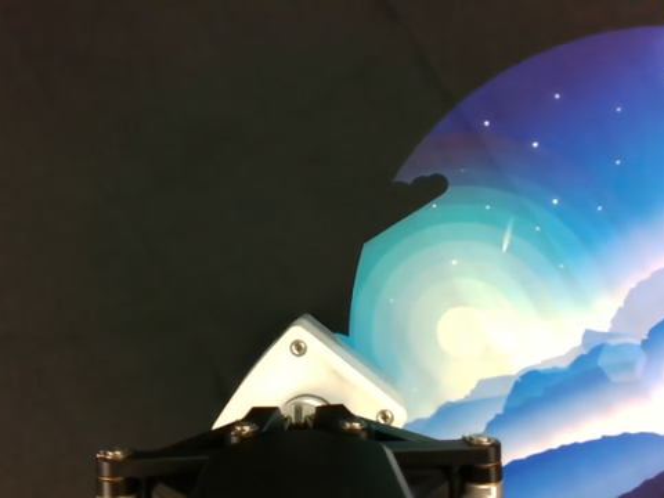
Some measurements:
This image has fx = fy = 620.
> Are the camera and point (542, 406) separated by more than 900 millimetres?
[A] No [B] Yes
[A] No
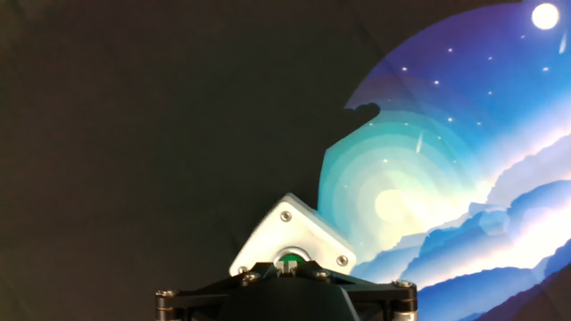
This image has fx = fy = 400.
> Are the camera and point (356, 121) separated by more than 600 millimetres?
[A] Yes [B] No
[B] No
